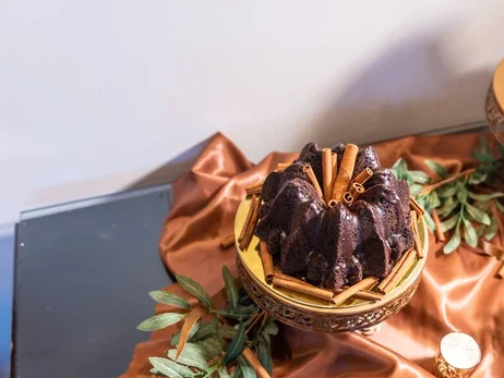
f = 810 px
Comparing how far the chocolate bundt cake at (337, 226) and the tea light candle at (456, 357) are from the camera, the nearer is the chocolate bundt cake.
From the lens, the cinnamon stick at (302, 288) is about 1.1 metres away.
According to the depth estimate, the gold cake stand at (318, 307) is 1.1 metres from the camera.
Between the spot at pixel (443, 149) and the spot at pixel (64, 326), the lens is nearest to the spot at pixel (64, 326).
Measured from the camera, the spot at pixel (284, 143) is 1.6 metres away.
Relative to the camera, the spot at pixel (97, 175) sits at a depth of 1.5 metres.
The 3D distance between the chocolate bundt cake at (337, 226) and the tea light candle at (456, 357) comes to 0.3 metres.
